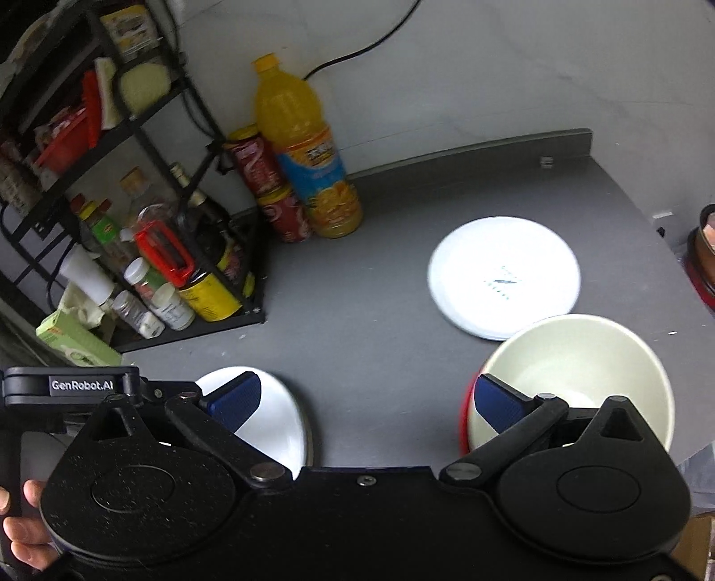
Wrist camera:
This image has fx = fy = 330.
Quick one: depth of point <300, 402> (mm)? Roughly is fine.
Answer:
Approximately 344 millimetres.
How far back from the lens is point <378, 65> (mm)? Roughly is fine.
Answer:
Depth: 362 millimetres.
From the camera's point of view, is point <474, 160> more than 260 millimetres away?
Answer:
Yes
Can you tell how far point <330, 162> is from the camera (mm)? Roughly is fine.
Answer:
Around 392 millimetres.
How far back from the lens is point <271, 84> (mm)? Roughly is fine.
Answer:
312 millimetres or so.
